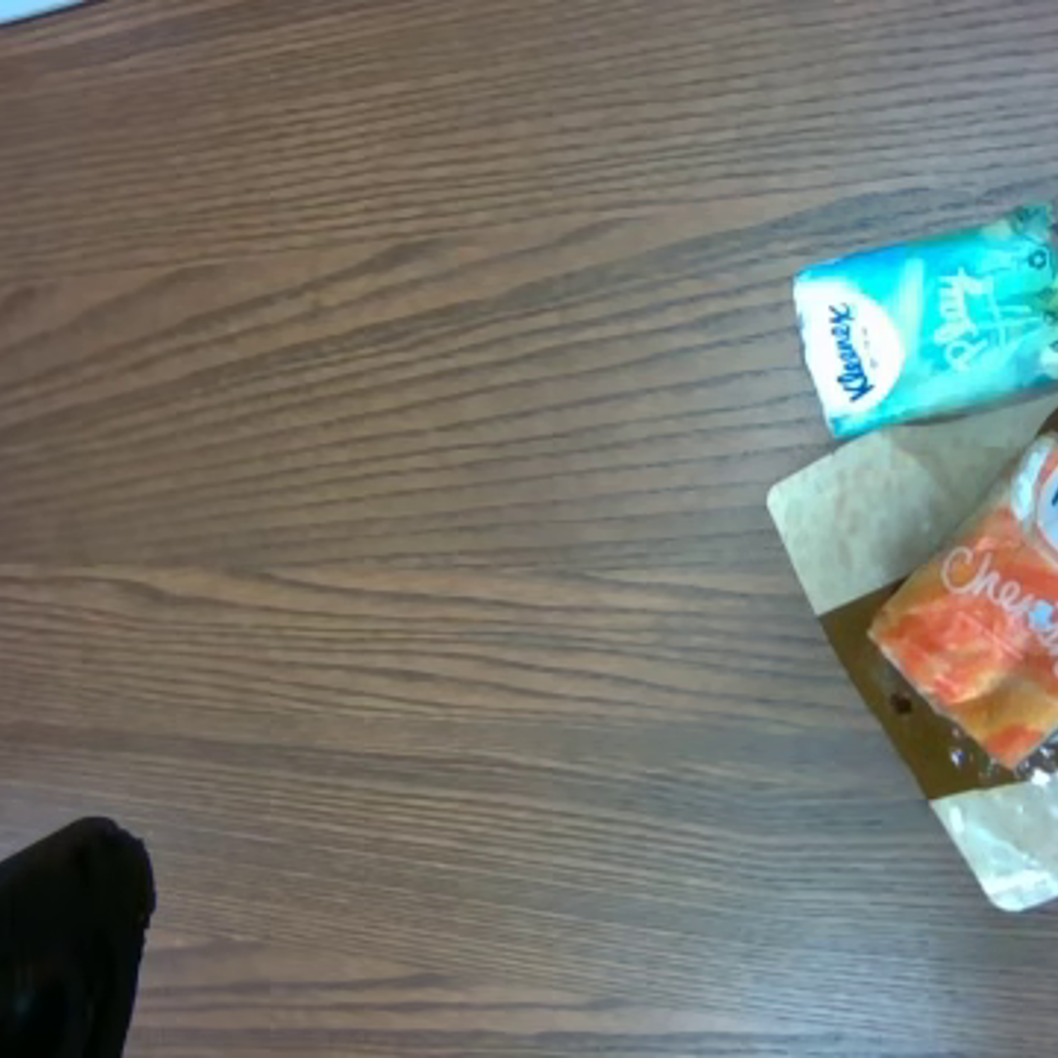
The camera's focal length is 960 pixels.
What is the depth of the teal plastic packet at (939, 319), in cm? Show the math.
Real span ~ 4.8 cm
Edges: (918, 242), (965, 409)
Span in pixels = sqrt((965 - 918)**2 + (409 - 242)**2) = 173 px
Distance from the camera = focal length * real span / span in pixels = 960 * 4.8 / 173 = 26.6 cm
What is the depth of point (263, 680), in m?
0.385
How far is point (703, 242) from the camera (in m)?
0.309
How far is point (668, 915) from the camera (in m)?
0.344
